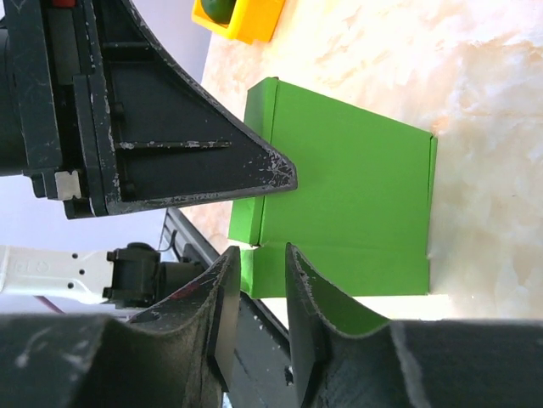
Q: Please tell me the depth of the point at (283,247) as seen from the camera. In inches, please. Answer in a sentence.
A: From the lens, the point at (283,247) is about 6.4 inches away.
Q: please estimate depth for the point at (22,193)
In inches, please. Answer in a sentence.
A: The distance from the camera to the point at (22,193) comes out to 25.7 inches.
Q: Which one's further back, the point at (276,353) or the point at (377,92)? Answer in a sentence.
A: Comparing the point at (276,353) with the point at (377,92), the object at greater depth is the point at (276,353).
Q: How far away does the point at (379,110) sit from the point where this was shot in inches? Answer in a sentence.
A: In camera coordinates, the point at (379,110) has a depth of 10.5 inches.
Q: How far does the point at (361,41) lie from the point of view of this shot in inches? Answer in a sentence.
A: Relative to the camera, the point at (361,41) sits at a depth of 11.7 inches.
